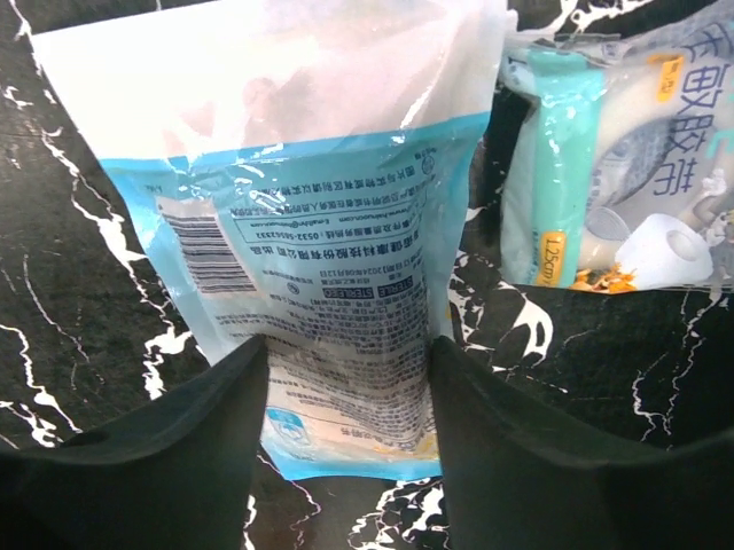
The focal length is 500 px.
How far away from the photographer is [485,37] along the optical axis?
88 mm

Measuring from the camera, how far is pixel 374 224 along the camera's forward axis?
101mm

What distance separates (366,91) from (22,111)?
0.082 metres

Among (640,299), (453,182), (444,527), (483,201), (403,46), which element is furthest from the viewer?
(444,527)

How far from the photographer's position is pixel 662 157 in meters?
0.106

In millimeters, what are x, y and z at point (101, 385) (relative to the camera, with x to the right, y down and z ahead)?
(-91, 38, 167)

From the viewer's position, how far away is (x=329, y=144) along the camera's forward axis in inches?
3.58

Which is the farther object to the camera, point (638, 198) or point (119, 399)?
point (119, 399)

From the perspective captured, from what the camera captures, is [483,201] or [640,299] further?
[640,299]

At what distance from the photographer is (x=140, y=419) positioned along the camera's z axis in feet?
0.268

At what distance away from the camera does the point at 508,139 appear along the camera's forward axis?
0.398 feet

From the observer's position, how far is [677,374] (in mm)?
178

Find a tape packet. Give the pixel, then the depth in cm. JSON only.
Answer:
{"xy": [660, 172], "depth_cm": 10.8}

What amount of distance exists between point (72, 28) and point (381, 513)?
0.217 metres

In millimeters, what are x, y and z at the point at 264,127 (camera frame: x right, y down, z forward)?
(-19, -27, 91)

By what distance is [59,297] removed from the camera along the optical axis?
143mm

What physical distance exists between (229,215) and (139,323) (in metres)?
0.069

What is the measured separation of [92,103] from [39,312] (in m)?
0.082

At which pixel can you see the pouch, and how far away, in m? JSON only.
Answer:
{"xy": [314, 206], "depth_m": 0.098}
